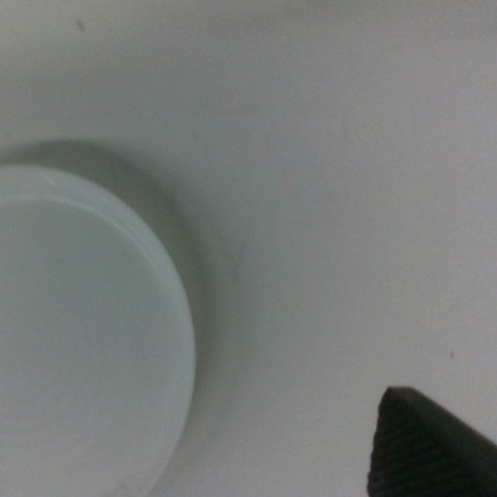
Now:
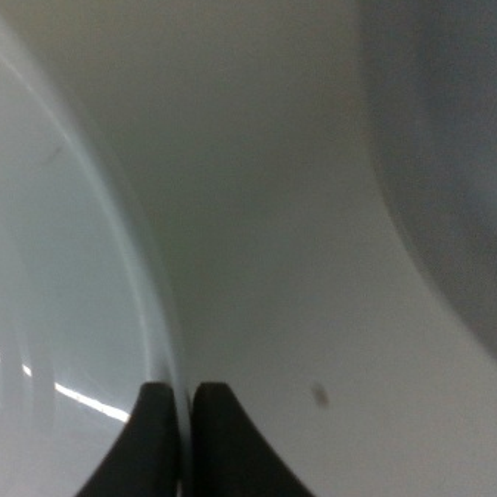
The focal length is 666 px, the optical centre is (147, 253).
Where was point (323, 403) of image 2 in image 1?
[82, 28]
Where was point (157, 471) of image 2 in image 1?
on the gripper
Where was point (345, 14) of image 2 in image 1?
out of view
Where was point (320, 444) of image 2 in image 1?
[81, 47]
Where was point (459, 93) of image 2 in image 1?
out of view
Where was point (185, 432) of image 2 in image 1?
on the gripper
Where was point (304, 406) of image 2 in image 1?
[73, 30]
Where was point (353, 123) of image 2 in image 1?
out of view
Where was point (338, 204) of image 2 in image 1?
out of view
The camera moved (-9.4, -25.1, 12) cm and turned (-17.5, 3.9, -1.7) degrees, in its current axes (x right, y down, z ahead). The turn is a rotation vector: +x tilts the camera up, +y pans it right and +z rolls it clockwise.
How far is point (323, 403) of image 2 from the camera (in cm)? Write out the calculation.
Match in image 1: (82, 28)
Lens distortion: small
Corrected for the turn = (82, 28) rotated by (17.5, -3.9, 1.7) degrees = (31, -241)
Parallax in y = -241 − 403 = -644 px
Pixels from centre = -241 − 253 = -494 px
Depth = (focal length × move down − pixels from centre × move ahead) ÷ parallax = (666 × (-25.1) − (-494) × 12) ÷ (-644) = (-16716.6 − (-5928)) ÷ (-644) = -10788.6 ÷ (-644) = 16.8 cm
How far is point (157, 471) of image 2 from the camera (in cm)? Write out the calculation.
Match in image 1: it moves with the camera, so can't triangulate
Estimated depth ≈ 8.6 cm
